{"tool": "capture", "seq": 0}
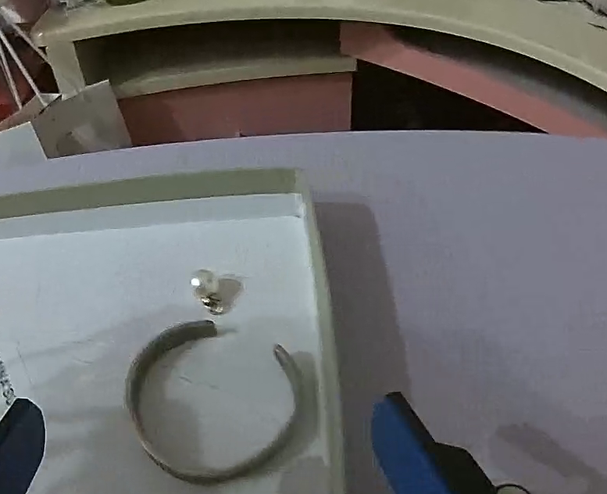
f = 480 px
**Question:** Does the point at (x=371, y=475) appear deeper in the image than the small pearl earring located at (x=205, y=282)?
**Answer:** no

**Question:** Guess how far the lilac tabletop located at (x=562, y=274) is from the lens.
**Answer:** 8.6 inches

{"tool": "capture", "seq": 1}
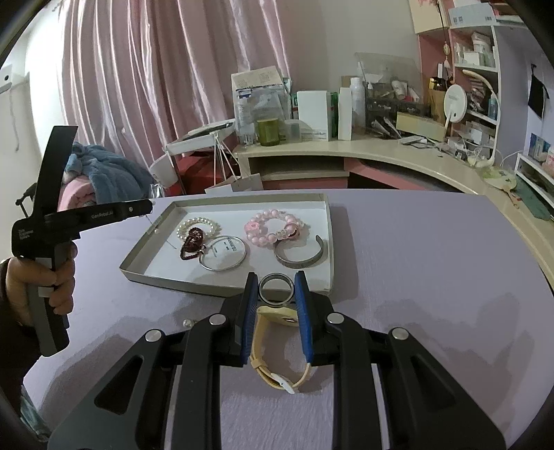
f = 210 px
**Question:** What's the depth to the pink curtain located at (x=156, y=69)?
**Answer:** 28.7 inches

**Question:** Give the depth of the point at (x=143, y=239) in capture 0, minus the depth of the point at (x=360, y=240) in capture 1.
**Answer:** -2.1 inches

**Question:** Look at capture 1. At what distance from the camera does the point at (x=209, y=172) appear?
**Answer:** 30.0 inches

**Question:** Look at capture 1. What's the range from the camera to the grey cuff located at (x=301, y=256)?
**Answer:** 10.8 inches

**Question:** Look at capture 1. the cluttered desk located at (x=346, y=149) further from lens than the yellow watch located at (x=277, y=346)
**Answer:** yes

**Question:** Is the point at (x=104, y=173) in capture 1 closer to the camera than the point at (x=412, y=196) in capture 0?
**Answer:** no

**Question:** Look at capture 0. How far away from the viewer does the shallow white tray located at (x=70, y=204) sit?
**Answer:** 9.0 inches

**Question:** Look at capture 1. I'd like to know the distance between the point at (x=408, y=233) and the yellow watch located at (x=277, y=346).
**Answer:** 9.6 inches

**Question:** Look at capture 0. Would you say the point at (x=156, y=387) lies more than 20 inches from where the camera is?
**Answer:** no

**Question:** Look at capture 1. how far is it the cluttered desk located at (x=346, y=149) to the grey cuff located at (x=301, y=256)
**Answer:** 20.0 inches

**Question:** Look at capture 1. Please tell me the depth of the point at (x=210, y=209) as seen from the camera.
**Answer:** 15.2 inches

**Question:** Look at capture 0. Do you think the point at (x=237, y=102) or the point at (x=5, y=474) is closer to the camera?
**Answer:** the point at (x=5, y=474)

